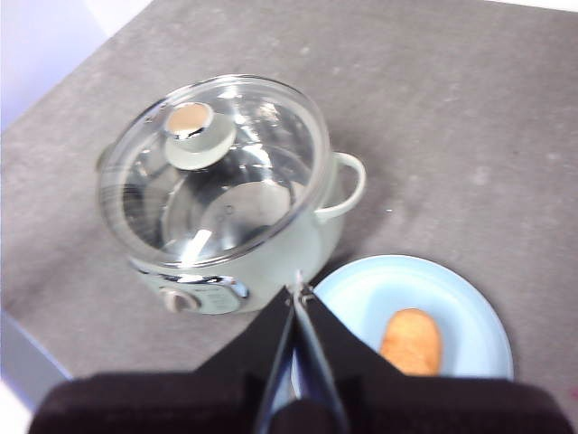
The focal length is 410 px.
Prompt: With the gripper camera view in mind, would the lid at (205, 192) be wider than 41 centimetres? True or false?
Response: false

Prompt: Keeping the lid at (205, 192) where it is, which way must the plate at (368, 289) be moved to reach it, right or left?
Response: left

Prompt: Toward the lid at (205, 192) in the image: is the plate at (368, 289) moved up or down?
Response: up

